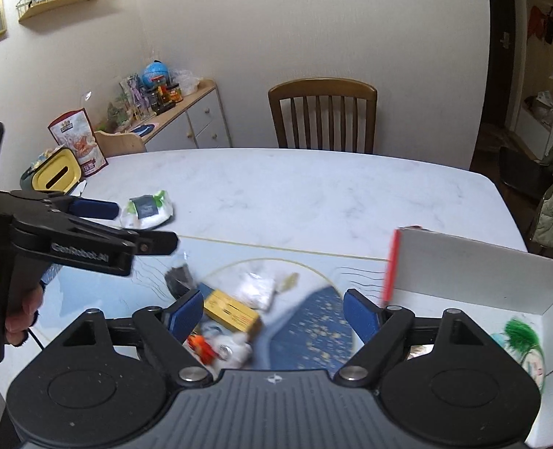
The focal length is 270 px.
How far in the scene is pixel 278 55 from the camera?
1045 mm

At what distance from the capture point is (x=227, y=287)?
0.384m

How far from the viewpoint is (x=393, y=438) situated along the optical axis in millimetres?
34

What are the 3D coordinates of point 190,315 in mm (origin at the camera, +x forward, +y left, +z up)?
(106, 36, -38)

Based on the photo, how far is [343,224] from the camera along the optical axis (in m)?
0.440

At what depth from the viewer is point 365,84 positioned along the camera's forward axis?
3.091 feet

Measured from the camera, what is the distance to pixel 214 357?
0.285 m

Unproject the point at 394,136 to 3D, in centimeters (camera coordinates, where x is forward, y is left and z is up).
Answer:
(117.8, -56.3, 42.1)

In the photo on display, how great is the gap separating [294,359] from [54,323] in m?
0.434

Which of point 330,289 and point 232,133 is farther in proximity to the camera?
point 232,133

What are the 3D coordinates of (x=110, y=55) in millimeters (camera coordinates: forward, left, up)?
(881, 741, 761)

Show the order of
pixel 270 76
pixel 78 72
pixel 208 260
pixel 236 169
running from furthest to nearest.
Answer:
pixel 270 76 → pixel 78 72 → pixel 236 169 → pixel 208 260

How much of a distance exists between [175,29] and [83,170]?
0.831 m

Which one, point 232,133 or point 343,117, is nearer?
point 343,117

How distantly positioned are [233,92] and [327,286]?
1.159 meters

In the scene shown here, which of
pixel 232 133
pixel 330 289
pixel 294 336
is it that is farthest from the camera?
pixel 232 133

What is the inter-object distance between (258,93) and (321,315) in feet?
3.770

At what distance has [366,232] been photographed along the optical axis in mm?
421

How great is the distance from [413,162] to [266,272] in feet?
1.327

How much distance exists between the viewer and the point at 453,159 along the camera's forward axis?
3.769ft

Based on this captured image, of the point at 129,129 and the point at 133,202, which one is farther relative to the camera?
the point at 129,129

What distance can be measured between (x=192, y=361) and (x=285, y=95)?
1.146 meters

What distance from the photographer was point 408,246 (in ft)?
0.922
